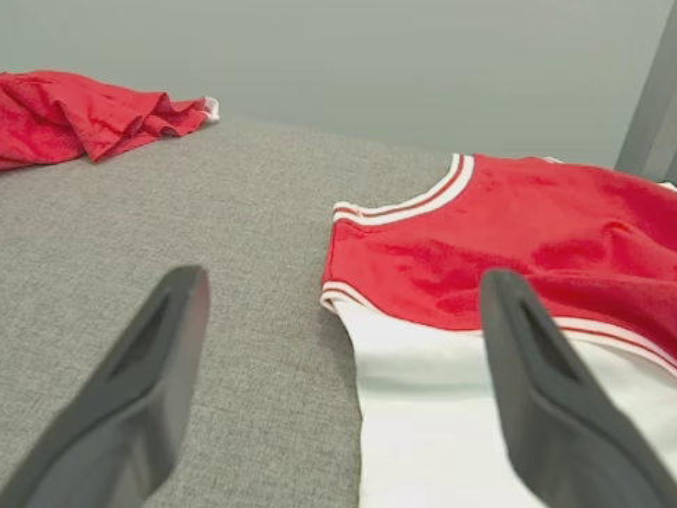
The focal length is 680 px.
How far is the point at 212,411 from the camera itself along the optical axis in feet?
0.818

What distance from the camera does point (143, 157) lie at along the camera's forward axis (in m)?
0.416

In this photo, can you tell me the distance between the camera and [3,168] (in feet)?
1.272

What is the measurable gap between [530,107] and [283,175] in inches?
17.04

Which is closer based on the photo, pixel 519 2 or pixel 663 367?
pixel 663 367

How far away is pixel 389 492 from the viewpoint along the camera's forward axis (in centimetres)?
22.4

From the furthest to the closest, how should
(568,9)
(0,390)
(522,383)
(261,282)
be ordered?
(568,9) > (261,282) > (0,390) > (522,383)

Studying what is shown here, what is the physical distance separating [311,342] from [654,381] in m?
0.134

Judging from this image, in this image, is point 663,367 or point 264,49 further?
point 264,49

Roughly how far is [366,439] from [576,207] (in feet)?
0.746

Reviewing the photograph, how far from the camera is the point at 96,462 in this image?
7.1 cm

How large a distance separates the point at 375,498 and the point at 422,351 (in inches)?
2.38

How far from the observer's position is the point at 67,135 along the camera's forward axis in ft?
1.338

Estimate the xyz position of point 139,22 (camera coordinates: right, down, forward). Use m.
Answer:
(-0.230, -0.268, 0.772)

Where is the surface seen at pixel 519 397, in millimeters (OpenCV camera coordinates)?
(23, 18, 86)

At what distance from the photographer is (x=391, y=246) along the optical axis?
32.2 centimetres

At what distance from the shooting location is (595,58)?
0.712 m

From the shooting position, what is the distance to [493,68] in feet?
2.411

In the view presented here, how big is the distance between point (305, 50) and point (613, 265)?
526 millimetres

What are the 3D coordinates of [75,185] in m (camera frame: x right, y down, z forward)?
(-0.148, -0.039, 0.377)

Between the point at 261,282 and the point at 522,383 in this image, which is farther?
the point at 261,282

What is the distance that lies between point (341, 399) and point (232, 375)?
44 mm

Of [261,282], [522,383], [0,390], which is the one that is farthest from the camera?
[261,282]
